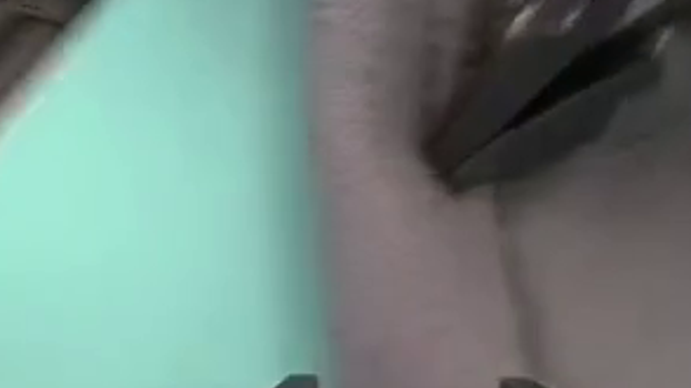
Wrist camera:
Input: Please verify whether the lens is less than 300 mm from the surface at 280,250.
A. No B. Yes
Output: B.
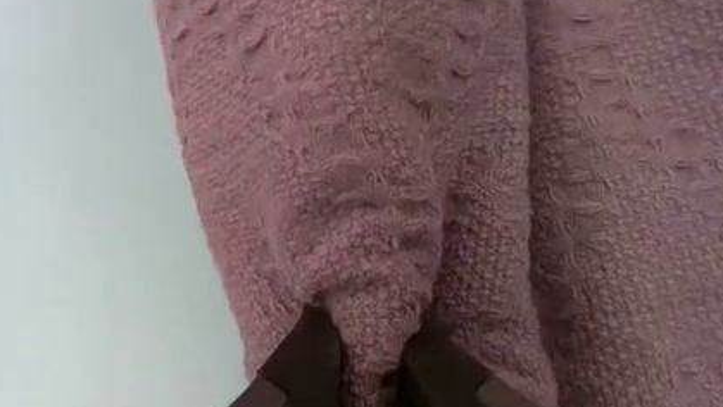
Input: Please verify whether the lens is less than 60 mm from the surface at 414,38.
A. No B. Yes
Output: A.
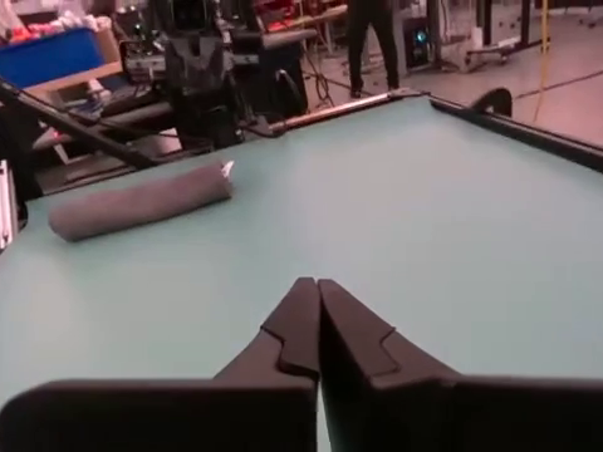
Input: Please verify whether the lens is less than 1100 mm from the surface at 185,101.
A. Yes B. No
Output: A.
